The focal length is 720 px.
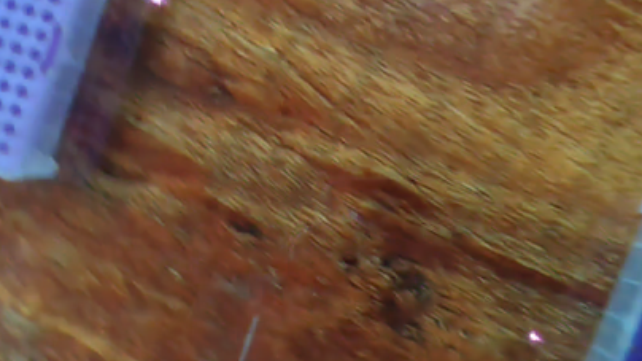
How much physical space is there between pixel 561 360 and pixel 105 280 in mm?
234

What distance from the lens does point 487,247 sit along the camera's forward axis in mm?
362

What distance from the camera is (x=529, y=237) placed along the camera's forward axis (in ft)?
1.187

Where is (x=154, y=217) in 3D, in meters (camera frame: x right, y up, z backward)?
(-0.085, -0.019, -0.366)

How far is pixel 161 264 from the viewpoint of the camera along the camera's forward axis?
0.366 m

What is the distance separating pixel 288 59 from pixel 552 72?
0.131 m

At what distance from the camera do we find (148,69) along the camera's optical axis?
0.366m

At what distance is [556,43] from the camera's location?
0.362m

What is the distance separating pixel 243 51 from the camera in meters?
0.365

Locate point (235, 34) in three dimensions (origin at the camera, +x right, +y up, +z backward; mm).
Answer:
(-43, 74, -365)

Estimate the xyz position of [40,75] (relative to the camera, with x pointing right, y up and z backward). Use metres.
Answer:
(-0.126, 0.047, -0.321)

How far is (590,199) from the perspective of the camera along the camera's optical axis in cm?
36.1

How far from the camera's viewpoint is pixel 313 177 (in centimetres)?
36.4

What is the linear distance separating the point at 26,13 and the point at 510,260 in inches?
10.15

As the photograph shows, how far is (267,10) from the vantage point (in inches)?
14.36

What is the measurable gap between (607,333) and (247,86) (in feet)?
0.697

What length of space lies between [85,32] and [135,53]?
1.08 inches

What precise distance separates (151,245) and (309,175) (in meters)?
0.089
